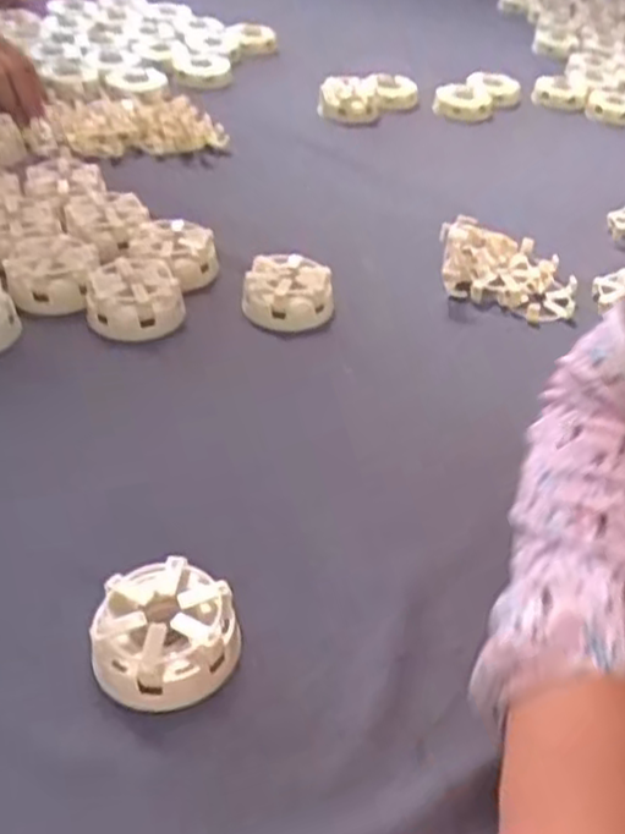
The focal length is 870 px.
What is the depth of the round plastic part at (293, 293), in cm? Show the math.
Edge pixels: (241, 294), (333, 294)
Physical span ≈ 7.0 cm
Apparent span = 333 - 241 = 92 px
Depth = focal length · physical span / apparent span = 870 · 7.0 / 92 = 66.2 cm
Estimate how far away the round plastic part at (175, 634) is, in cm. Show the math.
Edge pixels: (168, 557), (168, 712)
Physical span ≈ 7.4 cm
Apparent span = 712 - 557 = 155 px
Depth = focal length · physical span / apparent span = 870 · 7.4 / 155 = 41.5 cm
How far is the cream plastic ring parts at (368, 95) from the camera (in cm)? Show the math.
Edge pixels: (318, 102), (418, 95)
Physical span ≈ 11.3 cm
Apparent span = √((418 - 318)² + (102 - 95)²) = 100 px
Depth = focal length · physical span / apparent span = 870 · 11.3 / 100 = 98.3 cm
